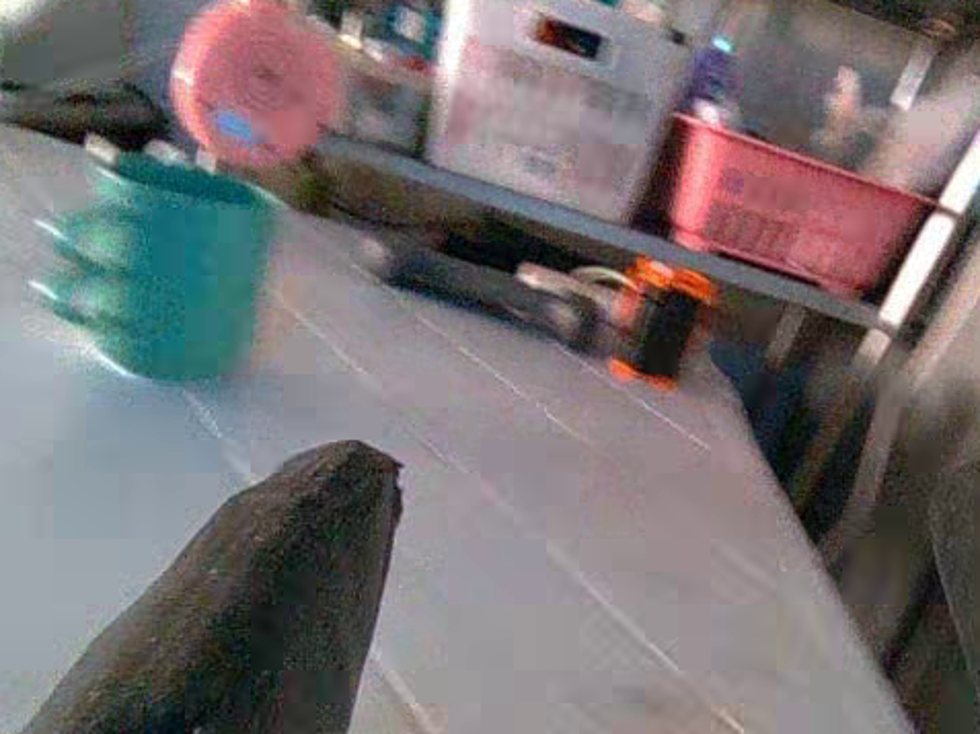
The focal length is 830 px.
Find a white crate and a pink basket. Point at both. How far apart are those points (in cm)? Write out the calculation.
White crate: at (549, 81), depth ≈ 81.8 cm
Pink basket: at (785, 206), depth ≈ 86.8 cm
Offset across the image ≈ 27.0 cm
Depth offset = 86.8 − 81.8 = 5.0 cm
Straight-line distance = √(offset across the image² + depth offset²) = √(27.0² + 5.0²) = 27.5 cm
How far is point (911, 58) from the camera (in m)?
1.133
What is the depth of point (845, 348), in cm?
98.3
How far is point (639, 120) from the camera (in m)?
0.834
